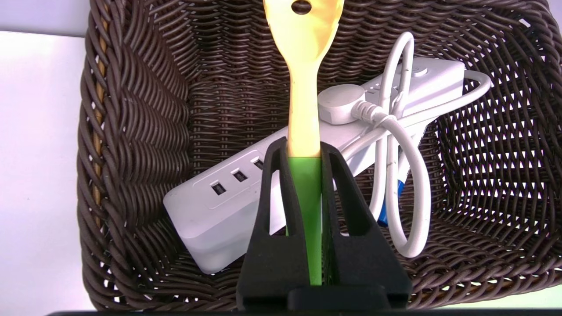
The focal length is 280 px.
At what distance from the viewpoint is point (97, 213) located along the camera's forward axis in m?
0.125

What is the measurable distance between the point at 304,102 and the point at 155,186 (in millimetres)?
108

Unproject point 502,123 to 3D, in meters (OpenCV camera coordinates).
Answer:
(0.179, -0.030, 0.226)

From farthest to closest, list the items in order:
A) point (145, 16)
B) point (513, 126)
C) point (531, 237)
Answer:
point (513, 126) > point (531, 237) > point (145, 16)

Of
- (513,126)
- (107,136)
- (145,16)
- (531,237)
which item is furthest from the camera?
(513,126)

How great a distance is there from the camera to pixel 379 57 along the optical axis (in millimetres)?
236

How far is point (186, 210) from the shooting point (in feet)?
0.494

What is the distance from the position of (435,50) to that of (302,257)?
0.790 feet

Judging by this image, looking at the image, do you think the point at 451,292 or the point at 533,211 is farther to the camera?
the point at 533,211

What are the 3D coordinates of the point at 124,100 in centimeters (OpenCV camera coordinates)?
(-8.0, -3.1, 14.5)

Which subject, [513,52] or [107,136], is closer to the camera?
[107,136]

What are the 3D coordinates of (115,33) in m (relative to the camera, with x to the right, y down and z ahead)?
(-0.083, -0.064, 0.142)

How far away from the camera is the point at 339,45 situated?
0.225 meters

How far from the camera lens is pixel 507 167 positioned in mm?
222

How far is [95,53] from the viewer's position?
0.447ft

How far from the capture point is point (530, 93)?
0.693ft

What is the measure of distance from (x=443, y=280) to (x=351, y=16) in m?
0.180

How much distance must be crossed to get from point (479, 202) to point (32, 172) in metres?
0.358

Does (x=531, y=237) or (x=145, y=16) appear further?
(x=531, y=237)

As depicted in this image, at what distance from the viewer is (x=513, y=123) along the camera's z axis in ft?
0.724

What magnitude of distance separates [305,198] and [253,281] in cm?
4.8

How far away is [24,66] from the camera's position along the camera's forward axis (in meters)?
0.225

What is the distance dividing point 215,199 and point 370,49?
172 millimetres
